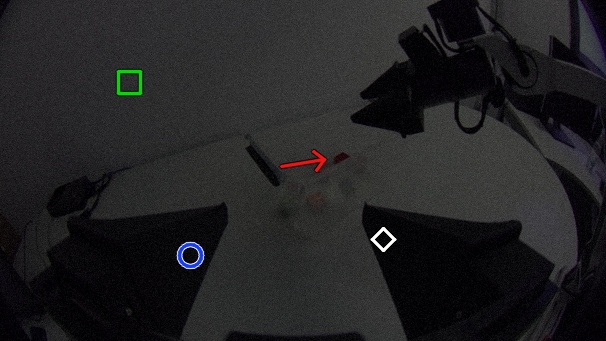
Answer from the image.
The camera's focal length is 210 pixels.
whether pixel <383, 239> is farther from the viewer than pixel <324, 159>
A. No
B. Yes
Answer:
A
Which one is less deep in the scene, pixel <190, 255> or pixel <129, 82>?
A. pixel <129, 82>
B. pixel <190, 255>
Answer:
B
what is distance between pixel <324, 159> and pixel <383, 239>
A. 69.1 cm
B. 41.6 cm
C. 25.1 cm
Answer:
B
